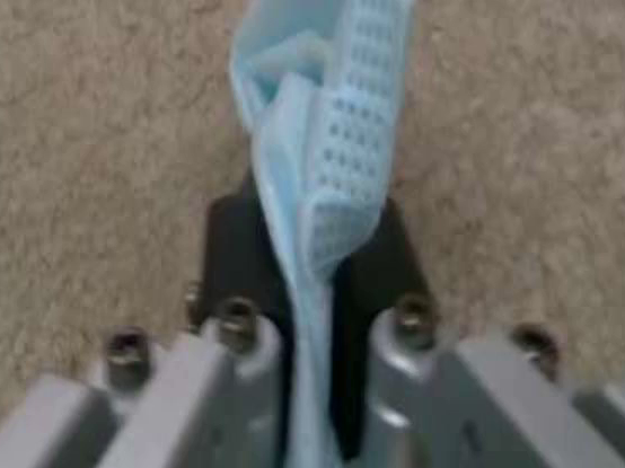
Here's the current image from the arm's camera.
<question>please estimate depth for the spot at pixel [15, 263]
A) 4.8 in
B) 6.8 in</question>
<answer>A)</answer>
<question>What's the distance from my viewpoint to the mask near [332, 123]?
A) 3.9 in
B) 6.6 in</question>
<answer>A)</answer>
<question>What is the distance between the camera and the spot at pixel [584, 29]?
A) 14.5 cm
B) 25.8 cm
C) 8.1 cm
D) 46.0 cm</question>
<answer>A)</answer>
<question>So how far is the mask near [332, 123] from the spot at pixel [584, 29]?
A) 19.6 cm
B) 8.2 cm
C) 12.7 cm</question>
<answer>B)</answer>
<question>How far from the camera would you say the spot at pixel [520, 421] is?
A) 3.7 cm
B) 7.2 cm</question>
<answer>B)</answer>
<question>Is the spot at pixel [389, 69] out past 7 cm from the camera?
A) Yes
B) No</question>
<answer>A)</answer>
